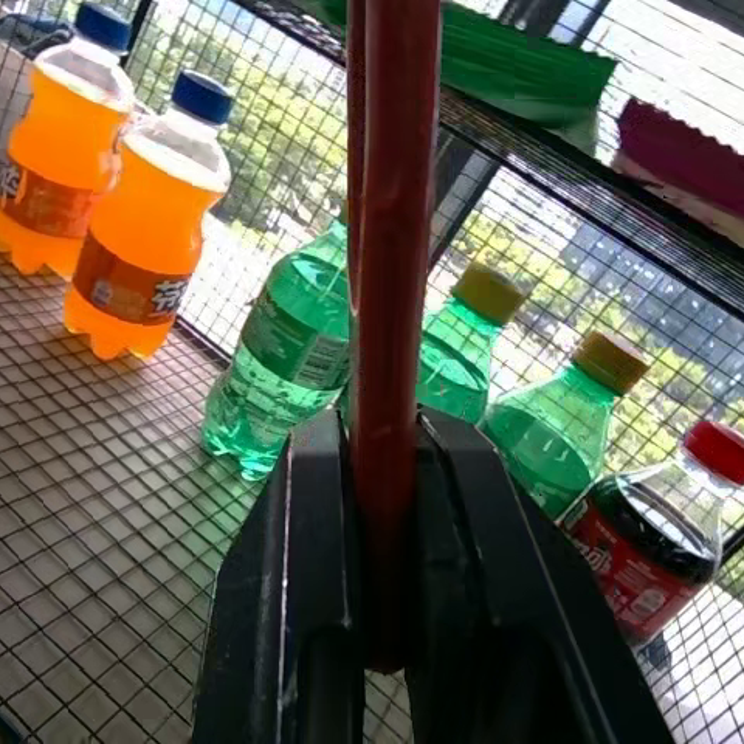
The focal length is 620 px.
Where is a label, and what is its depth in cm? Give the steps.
Pixel: (132, 293)
Endpoints: (78, 264), (178, 306)
Apparent span = √((178 − 78)² + (306 − 264)²) = 108 px
Actual span ≈ 5.8 cm
Distance from the camera = focal length × actual span ÷ apparent span = 620 × 5.8 ÷ 108 = 33.3 cm
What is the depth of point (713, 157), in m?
0.15
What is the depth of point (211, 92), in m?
0.30
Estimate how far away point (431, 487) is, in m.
0.07
